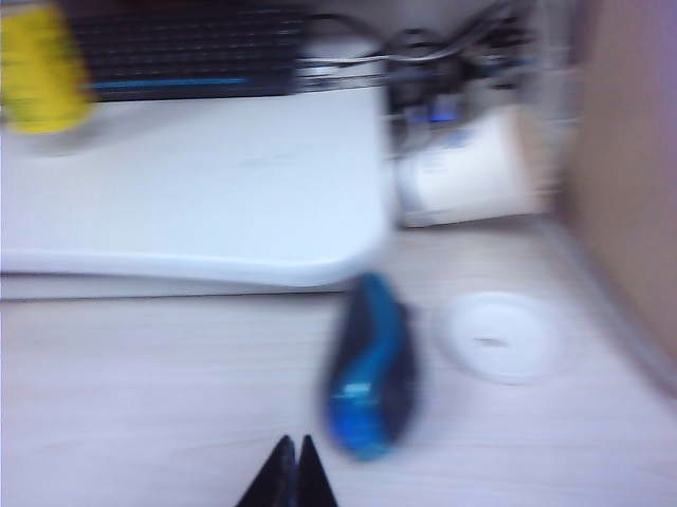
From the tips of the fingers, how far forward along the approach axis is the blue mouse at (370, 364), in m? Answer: That'd be 0.092 metres.
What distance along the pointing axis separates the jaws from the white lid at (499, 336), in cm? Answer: 15.6 centimetres in the pointing direction.
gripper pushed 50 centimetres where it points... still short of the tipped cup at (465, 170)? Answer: No.
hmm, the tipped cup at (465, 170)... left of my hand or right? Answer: Confirmed: right.
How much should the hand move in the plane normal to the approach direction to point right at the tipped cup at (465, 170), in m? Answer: To line the gripper up with the tipped cup at (465, 170) in its own frame, it should move 0.083 metres right and 0.037 metres down.
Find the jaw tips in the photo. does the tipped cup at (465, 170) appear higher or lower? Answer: The tipped cup at (465, 170) is higher in the photo.
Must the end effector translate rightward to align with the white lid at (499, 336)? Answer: Yes.
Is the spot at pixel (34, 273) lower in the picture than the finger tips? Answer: No.
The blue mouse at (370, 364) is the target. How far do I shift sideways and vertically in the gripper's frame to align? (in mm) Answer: Aligning the claw with the blue mouse at (370, 364) in the tool frame takes 18 millimetres right and 70 millimetres down.
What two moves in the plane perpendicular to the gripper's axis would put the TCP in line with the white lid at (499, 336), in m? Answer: The alignment correction needed for the white lid at (499, 336) in the end effector's frame is 0.097 metres right and 0.109 metres down.
